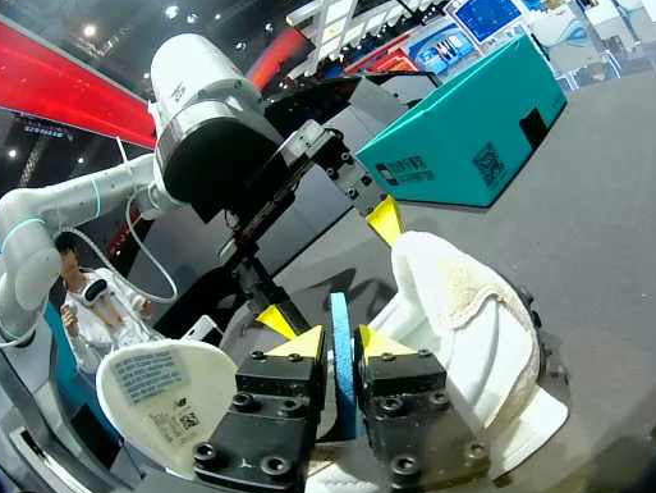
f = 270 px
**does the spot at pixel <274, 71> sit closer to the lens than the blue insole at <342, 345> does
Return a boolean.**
False

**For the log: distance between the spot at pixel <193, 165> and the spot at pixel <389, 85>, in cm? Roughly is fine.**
280 cm.

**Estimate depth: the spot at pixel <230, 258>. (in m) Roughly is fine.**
0.20 m.

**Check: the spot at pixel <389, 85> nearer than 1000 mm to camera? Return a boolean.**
False

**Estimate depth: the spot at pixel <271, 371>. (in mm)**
76 mm.

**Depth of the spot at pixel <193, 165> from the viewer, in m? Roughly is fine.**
0.14 m.

